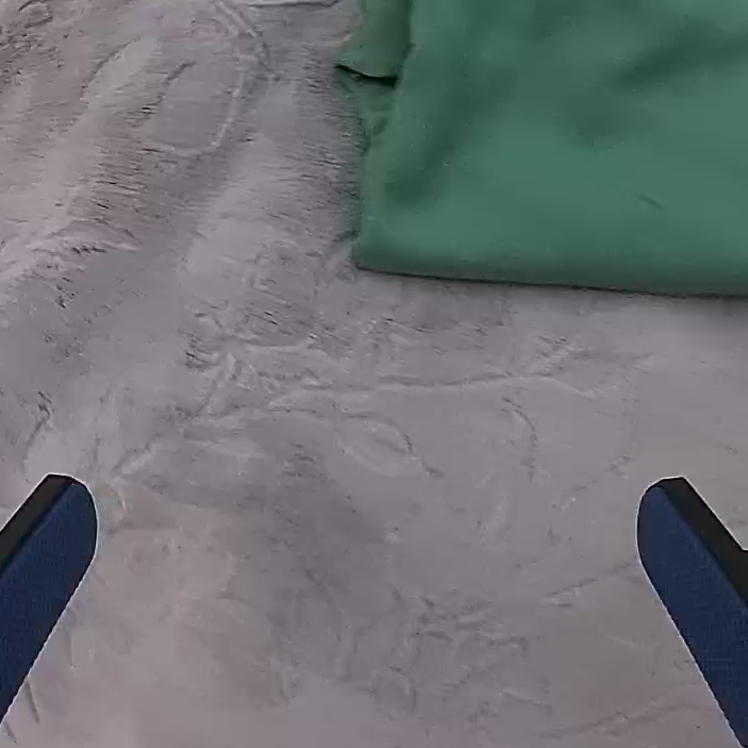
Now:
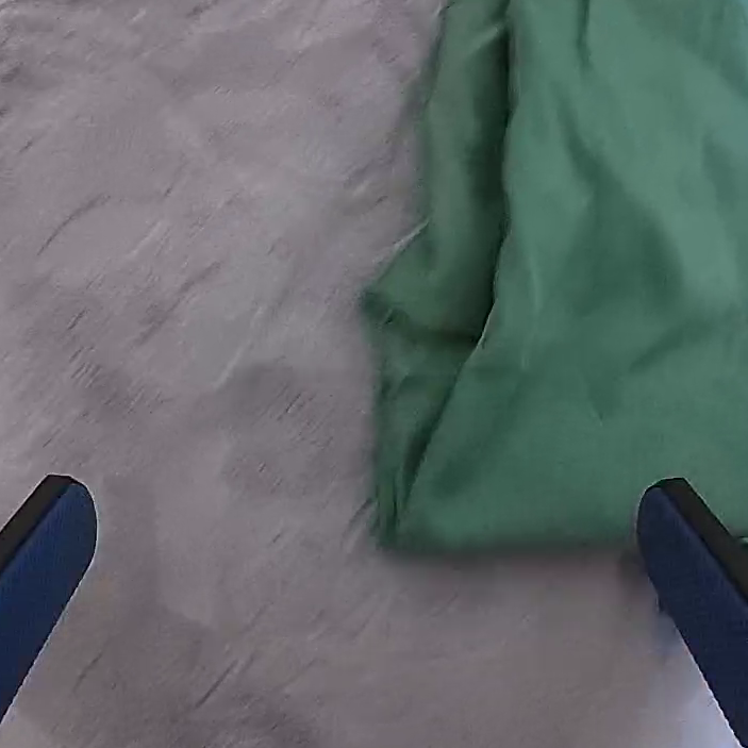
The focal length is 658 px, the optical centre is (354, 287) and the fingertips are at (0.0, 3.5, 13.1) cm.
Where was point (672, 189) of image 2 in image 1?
out of view
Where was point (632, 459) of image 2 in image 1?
[642, 177]
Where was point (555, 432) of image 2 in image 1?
[531, 152]
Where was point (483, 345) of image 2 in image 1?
[406, 71]
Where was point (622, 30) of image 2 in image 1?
out of view
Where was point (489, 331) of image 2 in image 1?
[409, 58]
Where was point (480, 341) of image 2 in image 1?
[404, 69]
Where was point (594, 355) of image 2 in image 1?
[561, 74]
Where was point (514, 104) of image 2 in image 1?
out of view
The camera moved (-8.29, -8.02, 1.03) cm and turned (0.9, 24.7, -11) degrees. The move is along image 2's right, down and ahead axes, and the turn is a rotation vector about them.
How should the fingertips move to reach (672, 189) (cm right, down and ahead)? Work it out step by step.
Same point in image 1: out of view, so can't triangulate
Estimated depth ≈ 22.1 cm
Right of the camera ≈ 11.8 cm
Down from the camera ≈ -3.6 cm
Offset = (right, down, depth) - fingertips = (11.8, -3.6, 22.1) - (0.0, 3.5, 13.1) = (11.8, -7.1, 9.0) cm
Would closing now pinch that exact spot? no
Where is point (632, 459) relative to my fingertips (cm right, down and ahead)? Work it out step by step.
Same point in image 1: (642, 177)
Lens distortion: large, but it mostly cancels out here
Without the rotation = (642, 177) rotated by (-0.9, -24.7, 11) degrees = (356, 223)
Parallax in x = 356 - 632 = -276 px
Pixels from centre = 356 - 354 = 2 px
Depth = (focal length × move right - pixels from centre × move ahead) / parallax = (658 × (-8.29) - 2 × 1.03) / (-276) = (-5454.82 - 2.06) / (-276) = -5456.88 / (-276) = 19.8 cm
Right of the camera ≈ 9.1 cm
Down from the camera ≈ 5.6 cm
Offset = (right, down, depth) - fingertips = (9.1, 5.6, 19.8) - (0.0, 3.5, 13.1) = (9.1, 2.1, 6.7) cm
Would closing now pinch that exact spot? no
